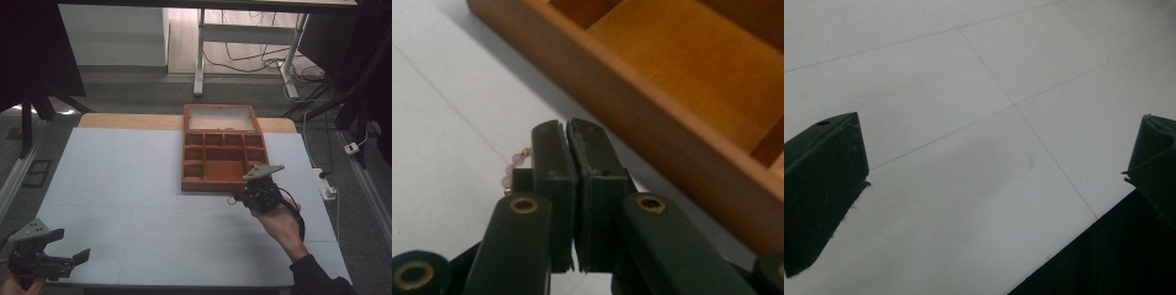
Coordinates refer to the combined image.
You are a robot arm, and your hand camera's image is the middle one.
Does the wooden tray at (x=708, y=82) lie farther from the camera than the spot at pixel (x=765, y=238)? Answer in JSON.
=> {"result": true}
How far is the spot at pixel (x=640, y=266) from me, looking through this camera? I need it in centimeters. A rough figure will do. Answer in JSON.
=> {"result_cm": 7}
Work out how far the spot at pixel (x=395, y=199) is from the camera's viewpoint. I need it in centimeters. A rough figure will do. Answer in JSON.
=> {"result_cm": 17}
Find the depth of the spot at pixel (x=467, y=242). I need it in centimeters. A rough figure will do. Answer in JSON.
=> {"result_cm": 17}
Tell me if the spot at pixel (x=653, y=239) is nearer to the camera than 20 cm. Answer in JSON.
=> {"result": true}
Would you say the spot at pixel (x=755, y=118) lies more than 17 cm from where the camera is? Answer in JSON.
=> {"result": true}
